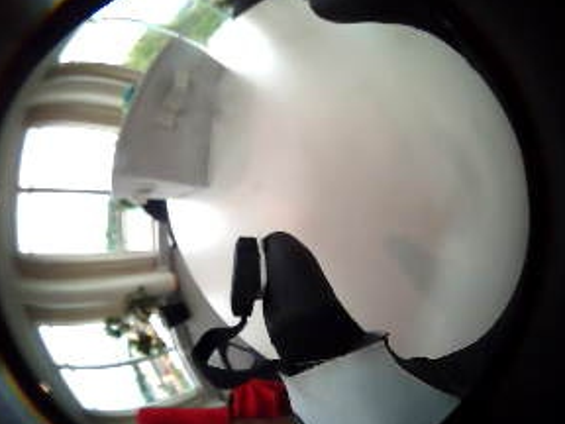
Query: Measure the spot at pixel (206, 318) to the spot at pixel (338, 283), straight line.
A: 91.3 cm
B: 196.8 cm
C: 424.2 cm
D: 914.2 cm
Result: B
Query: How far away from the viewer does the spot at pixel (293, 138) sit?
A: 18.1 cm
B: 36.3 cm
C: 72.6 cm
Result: A
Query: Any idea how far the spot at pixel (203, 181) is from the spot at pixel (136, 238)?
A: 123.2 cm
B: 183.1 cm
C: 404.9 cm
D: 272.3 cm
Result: D
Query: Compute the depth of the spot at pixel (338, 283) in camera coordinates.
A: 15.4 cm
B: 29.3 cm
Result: A
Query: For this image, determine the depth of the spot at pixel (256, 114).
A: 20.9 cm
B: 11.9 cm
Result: A
